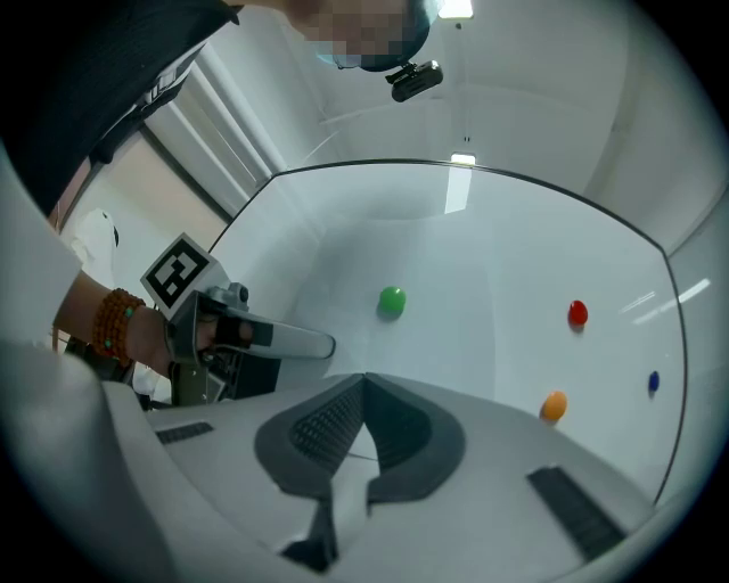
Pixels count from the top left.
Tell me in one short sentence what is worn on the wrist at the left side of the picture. It is a brown beaded bracelet wrapped around the wrist.
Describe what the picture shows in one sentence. A fisheye view past a gripper shows a glossy white board with a few small colourful round objects on it, while a person at the left holds a device with a square black-and-white marker.
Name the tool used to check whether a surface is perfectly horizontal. A spirit level
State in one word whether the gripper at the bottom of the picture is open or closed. Closed
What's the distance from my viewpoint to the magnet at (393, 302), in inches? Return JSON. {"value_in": 7.3}
